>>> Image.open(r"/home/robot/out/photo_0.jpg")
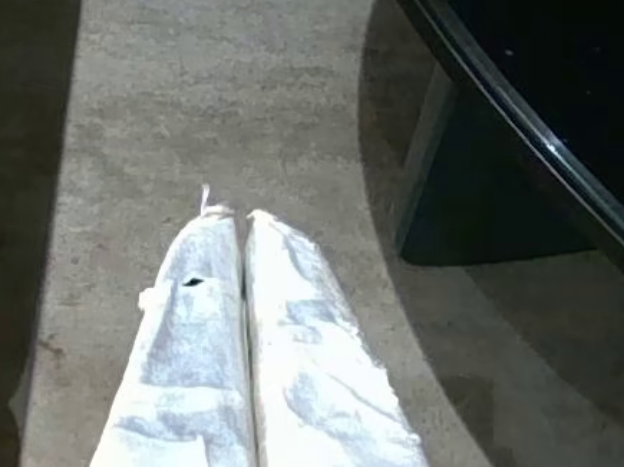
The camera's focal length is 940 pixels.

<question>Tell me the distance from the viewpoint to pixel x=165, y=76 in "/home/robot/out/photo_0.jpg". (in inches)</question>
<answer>34.3 inches.</answer>
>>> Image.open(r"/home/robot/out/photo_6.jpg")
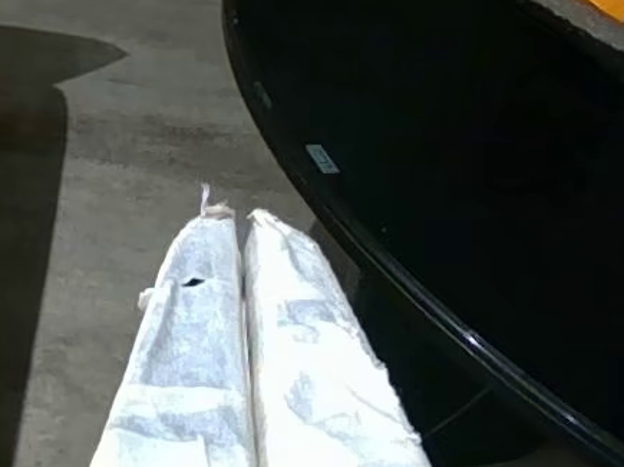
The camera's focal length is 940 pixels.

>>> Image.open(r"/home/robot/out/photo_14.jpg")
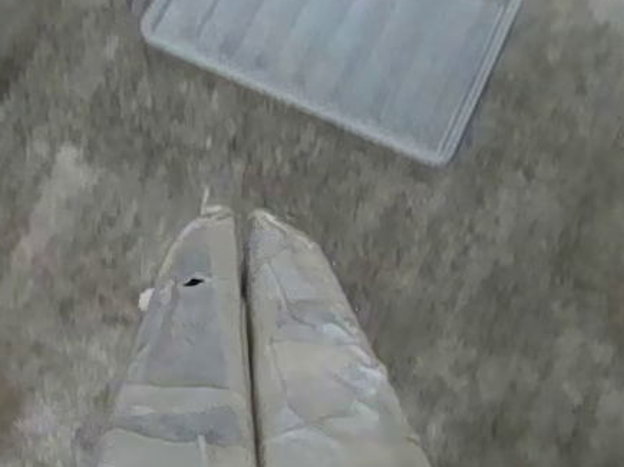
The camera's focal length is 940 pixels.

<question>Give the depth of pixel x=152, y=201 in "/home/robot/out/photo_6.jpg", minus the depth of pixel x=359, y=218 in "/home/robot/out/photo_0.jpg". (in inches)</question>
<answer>11.7 inches.</answer>
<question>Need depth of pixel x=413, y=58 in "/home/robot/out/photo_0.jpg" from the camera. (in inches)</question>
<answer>37.0 inches.</answer>
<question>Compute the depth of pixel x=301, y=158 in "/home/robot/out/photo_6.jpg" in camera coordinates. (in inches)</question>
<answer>21.3 inches.</answer>
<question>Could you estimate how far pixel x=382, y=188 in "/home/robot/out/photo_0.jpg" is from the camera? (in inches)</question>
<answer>33.7 inches.</answer>
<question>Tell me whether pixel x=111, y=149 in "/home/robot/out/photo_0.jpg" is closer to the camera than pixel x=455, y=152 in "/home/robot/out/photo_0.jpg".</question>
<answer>No.</answer>
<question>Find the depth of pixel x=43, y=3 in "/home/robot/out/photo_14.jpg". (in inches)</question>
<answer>30.3 inches.</answer>
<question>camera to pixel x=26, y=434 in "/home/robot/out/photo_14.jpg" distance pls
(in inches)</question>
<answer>25.1 inches.</answer>
